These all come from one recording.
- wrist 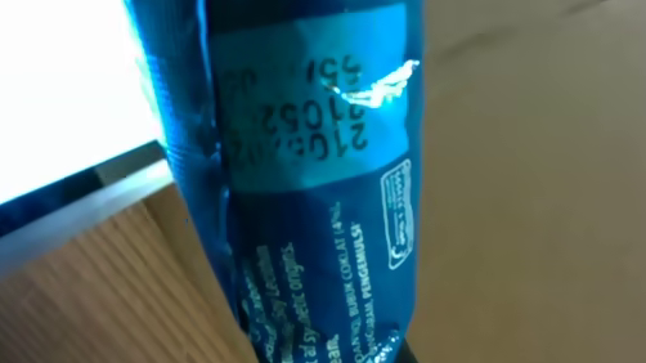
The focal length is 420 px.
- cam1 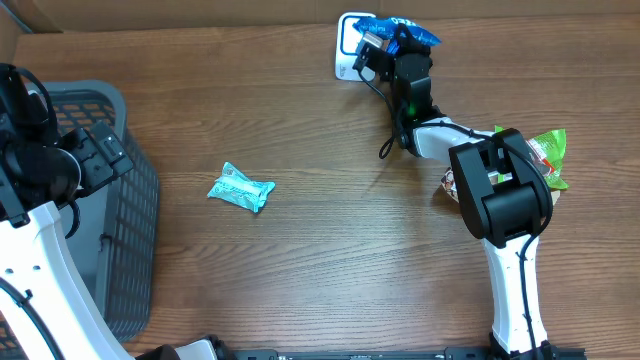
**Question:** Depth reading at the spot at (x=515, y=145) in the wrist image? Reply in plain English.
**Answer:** Around 20.1 cm.

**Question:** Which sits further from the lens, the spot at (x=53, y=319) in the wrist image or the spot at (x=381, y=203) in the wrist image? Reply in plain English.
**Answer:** The farther one is the spot at (x=53, y=319) in the wrist image.

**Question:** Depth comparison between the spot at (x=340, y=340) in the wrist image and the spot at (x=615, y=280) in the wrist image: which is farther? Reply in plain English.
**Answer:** The spot at (x=615, y=280) in the wrist image is further away.

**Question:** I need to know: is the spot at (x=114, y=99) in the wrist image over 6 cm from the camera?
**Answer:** yes

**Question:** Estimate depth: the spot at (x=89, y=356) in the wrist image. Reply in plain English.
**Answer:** It's about 17.7 cm away.

